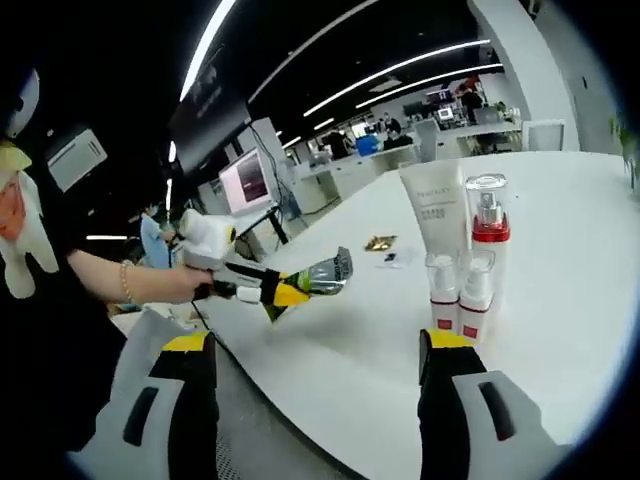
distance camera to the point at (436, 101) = 142.2 inches
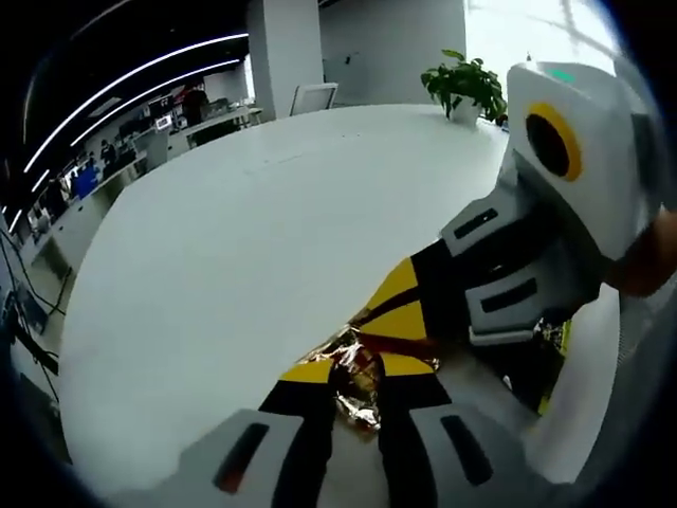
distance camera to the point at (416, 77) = 75.2 inches
